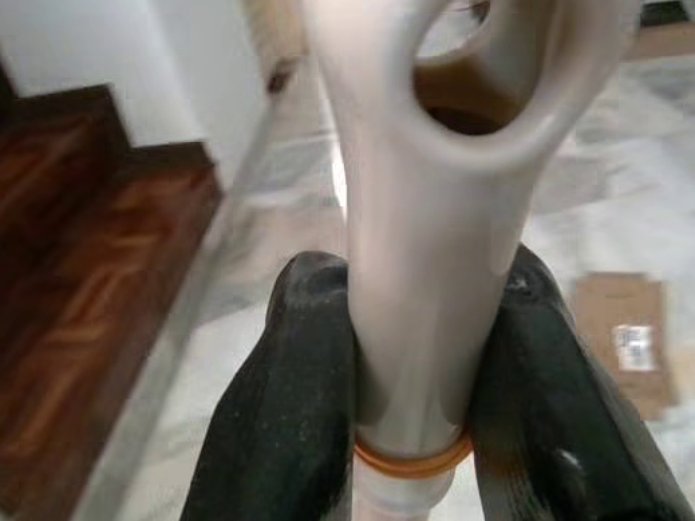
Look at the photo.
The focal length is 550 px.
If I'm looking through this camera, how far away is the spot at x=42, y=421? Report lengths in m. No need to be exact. roughly 0.84 m
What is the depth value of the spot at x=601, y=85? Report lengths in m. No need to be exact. roughly 0.06 m
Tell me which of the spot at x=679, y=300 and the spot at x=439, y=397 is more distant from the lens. the spot at x=679, y=300
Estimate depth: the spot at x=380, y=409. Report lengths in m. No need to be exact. roughly 0.08 m
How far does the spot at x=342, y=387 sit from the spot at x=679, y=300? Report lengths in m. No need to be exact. roughly 1.15 m
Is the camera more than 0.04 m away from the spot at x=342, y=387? yep
